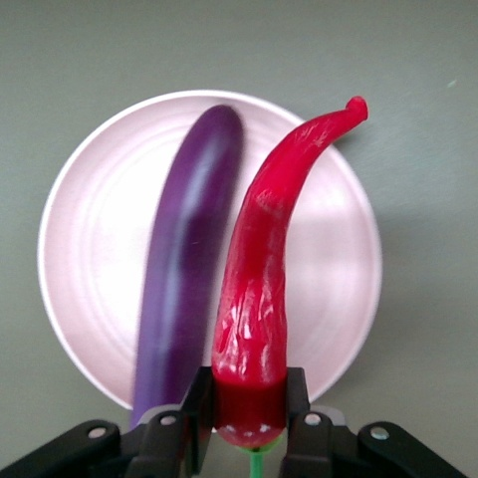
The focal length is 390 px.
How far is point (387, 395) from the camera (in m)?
0.245
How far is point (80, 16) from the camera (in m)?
0.232
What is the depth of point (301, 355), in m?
0.239
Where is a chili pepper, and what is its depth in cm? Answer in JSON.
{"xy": [261, 289], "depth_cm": 14.6}
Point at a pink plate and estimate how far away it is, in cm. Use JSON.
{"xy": [92, 299], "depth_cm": 23.8}
